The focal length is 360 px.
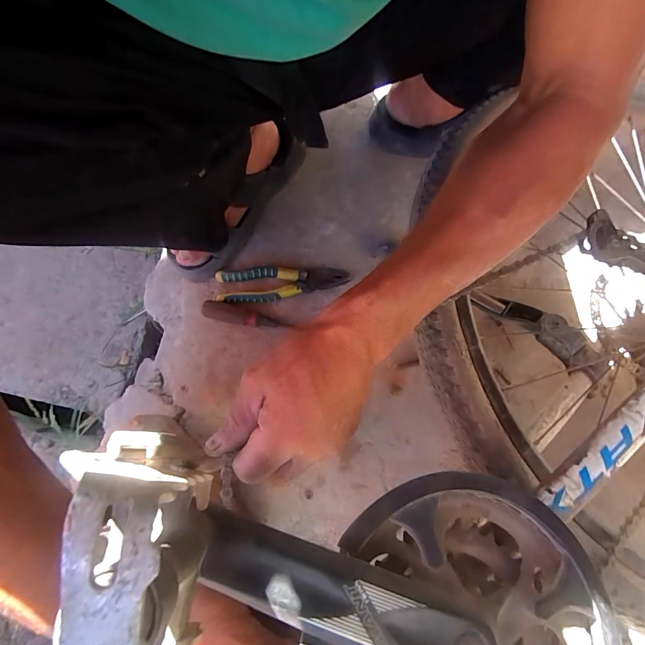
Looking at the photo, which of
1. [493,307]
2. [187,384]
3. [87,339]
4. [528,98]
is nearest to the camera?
[528,98]

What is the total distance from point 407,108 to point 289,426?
519 mm

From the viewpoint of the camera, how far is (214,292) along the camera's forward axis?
554mm

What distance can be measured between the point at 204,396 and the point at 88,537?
1.509ft

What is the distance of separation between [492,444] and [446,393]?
52mm

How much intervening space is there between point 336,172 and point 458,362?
0.412 metres

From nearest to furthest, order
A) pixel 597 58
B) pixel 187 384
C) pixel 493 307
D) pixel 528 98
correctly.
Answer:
pixel 597 58, pixel 528 98, pixel 493 307, pixel 187 384

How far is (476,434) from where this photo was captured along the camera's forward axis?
27.9 centimetres

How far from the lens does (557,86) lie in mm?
235

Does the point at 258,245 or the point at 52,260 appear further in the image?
the point at 52,260

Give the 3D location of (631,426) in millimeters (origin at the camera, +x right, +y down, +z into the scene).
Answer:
(235, 79, 257)

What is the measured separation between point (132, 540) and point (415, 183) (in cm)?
59.3

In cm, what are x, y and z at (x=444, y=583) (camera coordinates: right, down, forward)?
(7.5, 16.0, 20.6)

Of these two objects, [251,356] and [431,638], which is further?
[251,356]

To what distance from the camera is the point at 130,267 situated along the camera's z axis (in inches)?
30.21

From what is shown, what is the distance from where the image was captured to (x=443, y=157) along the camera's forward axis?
379mm

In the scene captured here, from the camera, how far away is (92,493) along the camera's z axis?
7.6 centimetres

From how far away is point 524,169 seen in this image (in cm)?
23.3

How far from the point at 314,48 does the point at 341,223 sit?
277 mm

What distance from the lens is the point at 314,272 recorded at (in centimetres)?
53.3

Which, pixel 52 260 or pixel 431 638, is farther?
pixel 52 260

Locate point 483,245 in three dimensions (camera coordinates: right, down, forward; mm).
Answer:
(111, -53, 245)

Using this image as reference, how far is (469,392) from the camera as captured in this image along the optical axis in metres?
0.287
